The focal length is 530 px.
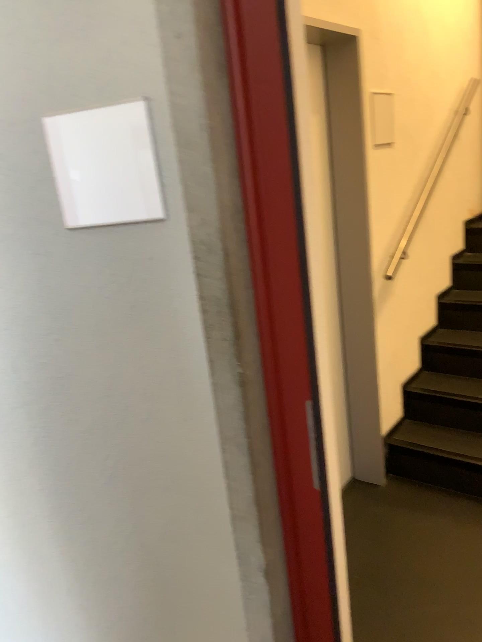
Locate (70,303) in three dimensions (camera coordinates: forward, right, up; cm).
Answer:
(111, -35, 2)

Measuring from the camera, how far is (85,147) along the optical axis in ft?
3.30

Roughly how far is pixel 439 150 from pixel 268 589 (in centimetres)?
260

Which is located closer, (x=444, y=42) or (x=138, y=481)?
(x=138, y=481)

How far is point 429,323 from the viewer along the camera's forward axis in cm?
309

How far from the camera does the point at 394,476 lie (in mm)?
2643

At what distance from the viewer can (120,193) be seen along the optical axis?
1012 millimetres

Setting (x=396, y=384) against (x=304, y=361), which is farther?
(x=396, y=384)

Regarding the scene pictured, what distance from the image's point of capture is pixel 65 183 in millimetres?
1025

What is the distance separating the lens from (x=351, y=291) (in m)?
2.40

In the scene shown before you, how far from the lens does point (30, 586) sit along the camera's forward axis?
4.60ft

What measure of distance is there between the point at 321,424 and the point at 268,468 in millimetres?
152

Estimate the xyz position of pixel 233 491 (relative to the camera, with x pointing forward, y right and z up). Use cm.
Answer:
(111, -1, -37)

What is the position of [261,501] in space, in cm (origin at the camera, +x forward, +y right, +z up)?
(114, 5, -40)

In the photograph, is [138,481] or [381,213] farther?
[381,213]

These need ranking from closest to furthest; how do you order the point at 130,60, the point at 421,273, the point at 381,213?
the point at 130,60, the point at 381,213, the point at 421,273

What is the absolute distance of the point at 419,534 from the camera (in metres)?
2.24

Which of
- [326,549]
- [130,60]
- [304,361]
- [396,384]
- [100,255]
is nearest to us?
[130,60]

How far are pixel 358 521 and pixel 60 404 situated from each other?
1.64m

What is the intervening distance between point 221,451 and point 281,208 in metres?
0.50

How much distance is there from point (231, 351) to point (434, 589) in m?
1.50

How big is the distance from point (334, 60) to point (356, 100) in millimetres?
184

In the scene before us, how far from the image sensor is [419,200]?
2.97 m
